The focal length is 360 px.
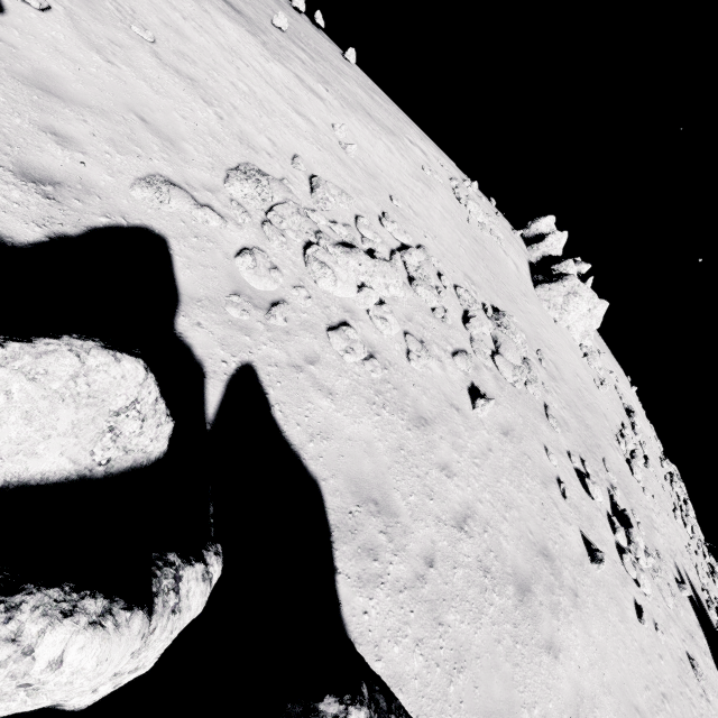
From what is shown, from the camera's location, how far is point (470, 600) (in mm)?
6535

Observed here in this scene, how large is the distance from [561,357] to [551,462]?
963 centimetres

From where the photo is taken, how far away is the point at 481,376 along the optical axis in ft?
38.4

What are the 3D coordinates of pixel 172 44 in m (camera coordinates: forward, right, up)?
(9.47, -4.93, 8.30)

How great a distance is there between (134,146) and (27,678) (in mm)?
7758

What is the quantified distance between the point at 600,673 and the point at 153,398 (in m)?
11.5

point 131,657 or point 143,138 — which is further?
point 143,138

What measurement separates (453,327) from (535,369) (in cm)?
534

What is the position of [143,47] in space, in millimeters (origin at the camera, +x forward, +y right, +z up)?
(8508, -5118, 7378)

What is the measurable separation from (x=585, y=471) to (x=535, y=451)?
4.32 m

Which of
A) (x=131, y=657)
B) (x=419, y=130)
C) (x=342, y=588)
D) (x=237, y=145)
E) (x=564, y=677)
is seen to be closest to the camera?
(x=131, y=657)

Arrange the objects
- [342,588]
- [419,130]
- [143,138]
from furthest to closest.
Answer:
[419,130], [143,138], [342,588]

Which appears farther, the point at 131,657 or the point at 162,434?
the point at 162,434

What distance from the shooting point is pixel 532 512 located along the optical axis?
384 inches

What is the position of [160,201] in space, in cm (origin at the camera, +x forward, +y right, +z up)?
(624, -344, 274)

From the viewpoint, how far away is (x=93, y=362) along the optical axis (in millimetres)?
2252

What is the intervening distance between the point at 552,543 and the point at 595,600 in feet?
6.68

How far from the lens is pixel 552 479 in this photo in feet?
38.3

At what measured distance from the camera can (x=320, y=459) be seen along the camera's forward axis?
588 centimetres

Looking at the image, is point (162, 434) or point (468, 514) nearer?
point (162, 434)

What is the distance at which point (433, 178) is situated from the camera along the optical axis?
19.6 meters

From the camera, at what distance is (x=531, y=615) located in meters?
7.57

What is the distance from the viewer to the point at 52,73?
6.21 meters
